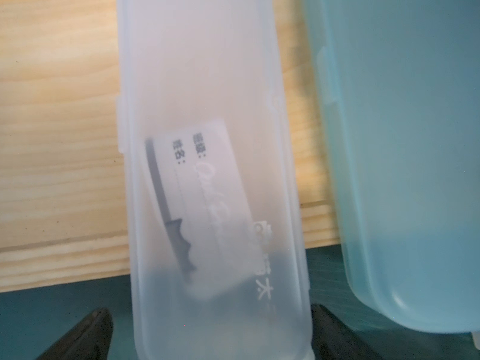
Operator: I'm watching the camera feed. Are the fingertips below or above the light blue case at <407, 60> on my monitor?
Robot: below
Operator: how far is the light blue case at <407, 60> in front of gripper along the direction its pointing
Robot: ~4.2 cm
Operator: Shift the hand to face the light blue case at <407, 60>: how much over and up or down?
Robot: 8.7 cm right and 9.5 cm up
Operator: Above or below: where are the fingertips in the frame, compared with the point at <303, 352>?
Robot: above
